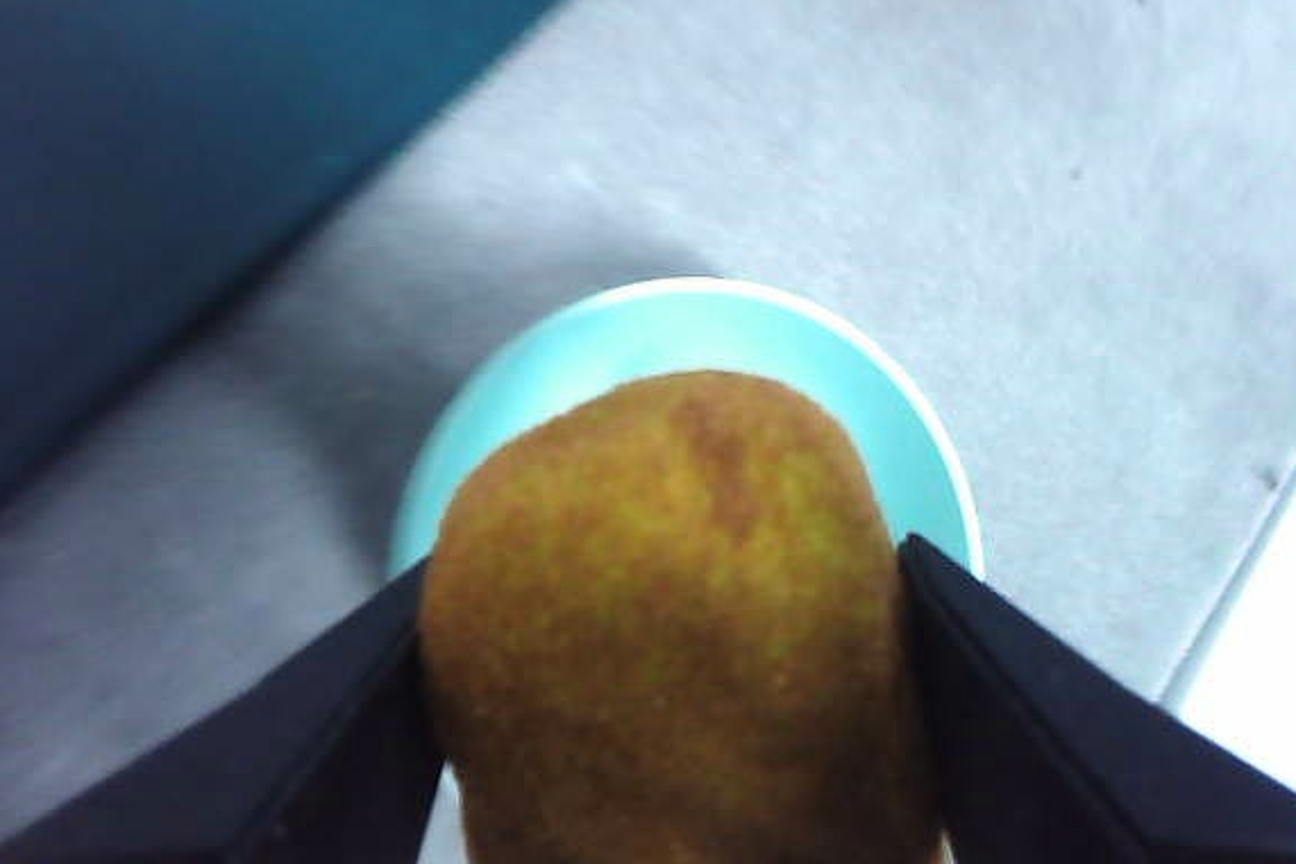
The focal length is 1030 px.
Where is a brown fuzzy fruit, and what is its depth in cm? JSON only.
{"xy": [661, 620], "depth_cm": 9.6}
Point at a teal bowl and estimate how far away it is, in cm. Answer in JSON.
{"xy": [672, 325], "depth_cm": 25.6}
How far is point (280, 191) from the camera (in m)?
0.259
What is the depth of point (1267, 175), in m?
0.337
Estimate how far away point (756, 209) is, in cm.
29.2
